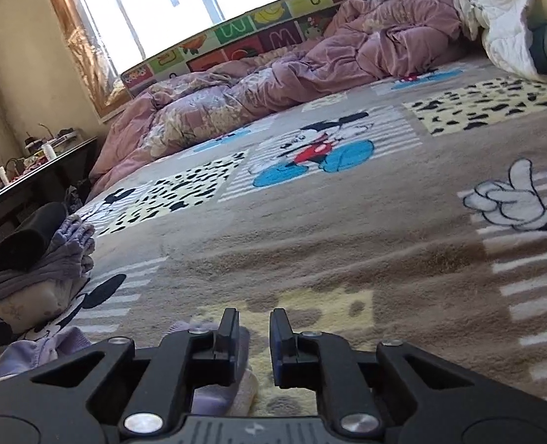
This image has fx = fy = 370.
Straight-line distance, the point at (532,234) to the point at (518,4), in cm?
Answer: around 59.2 cm
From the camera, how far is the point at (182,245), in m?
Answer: around 0.424 m
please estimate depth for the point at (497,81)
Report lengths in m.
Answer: around 0.606 m
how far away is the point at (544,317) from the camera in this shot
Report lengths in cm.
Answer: around 15.2 cm
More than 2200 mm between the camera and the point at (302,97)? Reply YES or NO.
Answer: NO
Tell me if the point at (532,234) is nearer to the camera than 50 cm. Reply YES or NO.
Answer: YES
